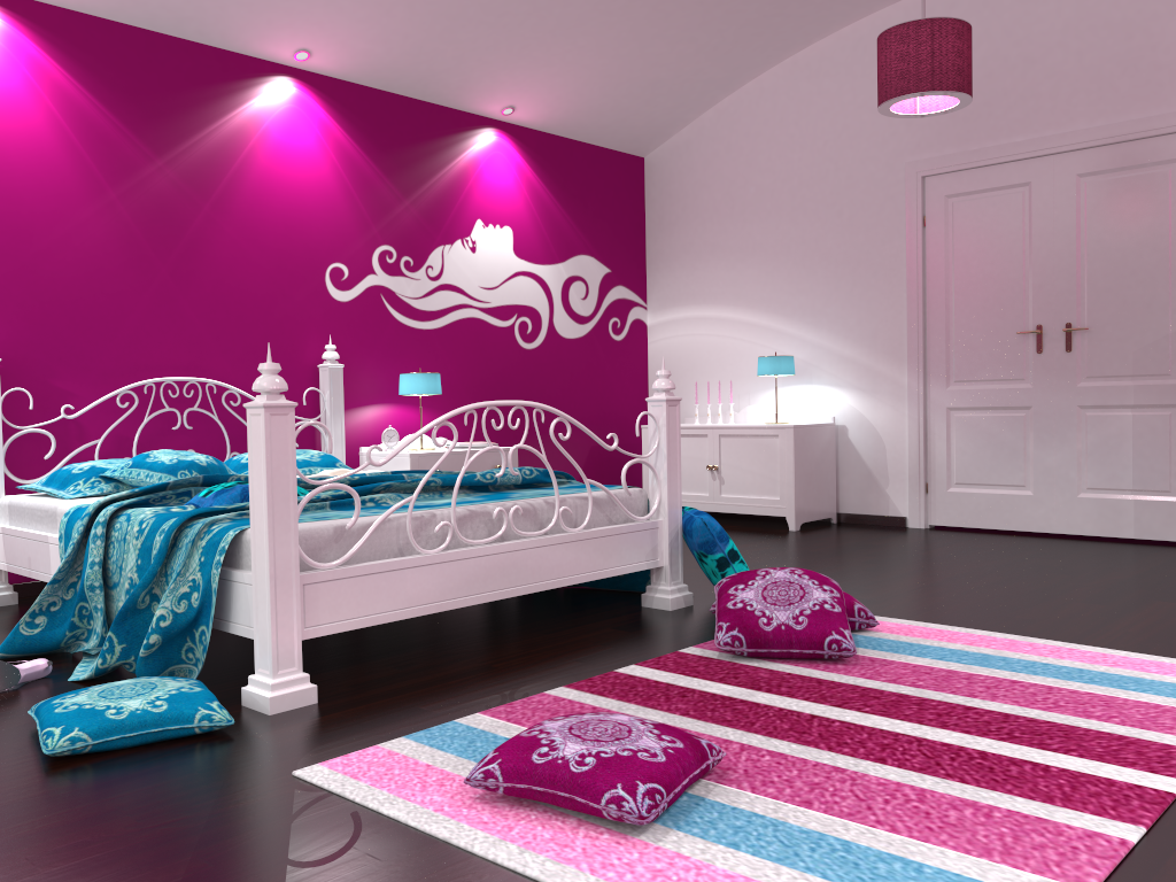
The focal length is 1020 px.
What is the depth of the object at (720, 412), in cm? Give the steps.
Endpoints: (718, 380), (718, 424)
Actual size ≈ 28.3 cm
Apparent size = 424 - 380 = 44 px
Distance = focal length × actual size / apparent size = 1020 × 28.3 / 44 = 656.0 cm
